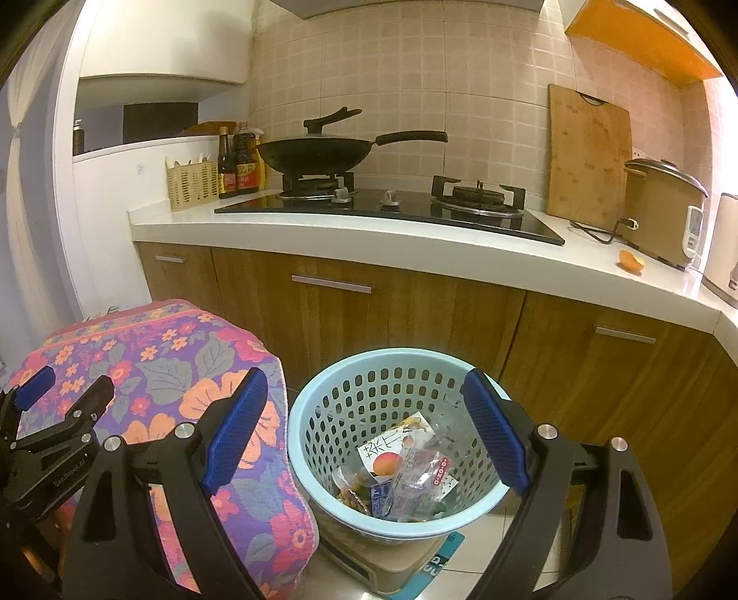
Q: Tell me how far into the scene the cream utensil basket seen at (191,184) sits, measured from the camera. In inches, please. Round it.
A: Estimated at 28in.
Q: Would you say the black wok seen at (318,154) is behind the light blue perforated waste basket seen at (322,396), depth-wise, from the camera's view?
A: yes
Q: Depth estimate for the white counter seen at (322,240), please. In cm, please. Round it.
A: The depth is 41cm.
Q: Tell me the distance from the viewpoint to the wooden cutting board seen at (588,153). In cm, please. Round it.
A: Roughly 58cm from the viewpoint.
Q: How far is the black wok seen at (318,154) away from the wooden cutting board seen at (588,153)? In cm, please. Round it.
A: Around 79cm.
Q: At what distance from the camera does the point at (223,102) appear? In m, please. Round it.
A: Its depth is about 0.92m.
